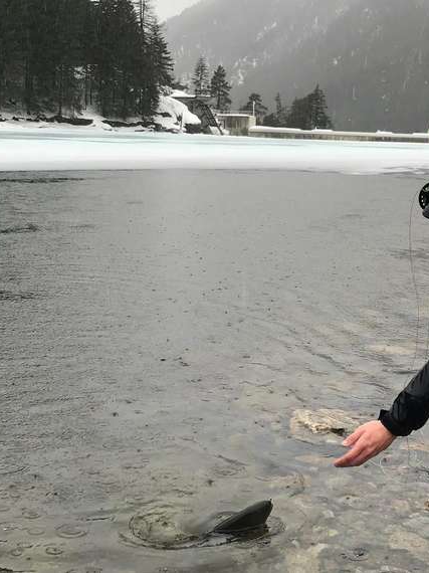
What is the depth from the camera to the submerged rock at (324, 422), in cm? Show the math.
Opposite edges: (288, 424), (359, 424)
Physical size parallel to the image plane ~ 35.1 cm
Size in the image = 359 - 288 = 71 px
Focal length ~ 730 px
Depth = focal length * physical size / size in the image = 730 * 35.1 / 71 = 360.9 cm
